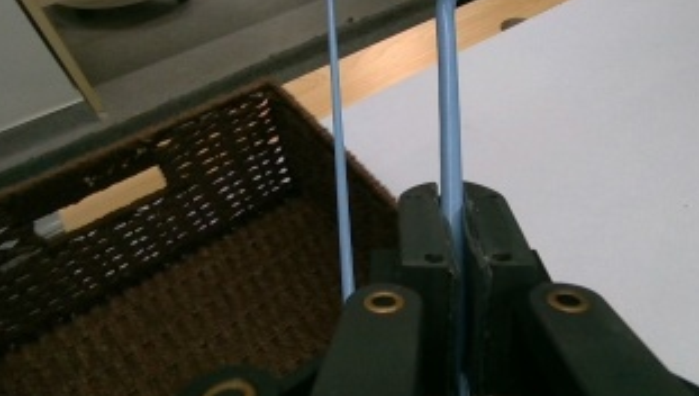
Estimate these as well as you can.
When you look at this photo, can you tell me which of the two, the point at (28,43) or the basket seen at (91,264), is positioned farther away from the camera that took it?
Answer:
point at (28,43)
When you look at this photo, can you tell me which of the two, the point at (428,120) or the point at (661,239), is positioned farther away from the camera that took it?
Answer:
point at (428,120)
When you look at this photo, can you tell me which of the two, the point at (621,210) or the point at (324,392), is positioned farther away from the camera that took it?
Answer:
point at (621,210)
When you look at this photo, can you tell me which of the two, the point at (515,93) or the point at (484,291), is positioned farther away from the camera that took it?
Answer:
point at (515,93)
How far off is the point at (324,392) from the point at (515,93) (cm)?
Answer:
49.3
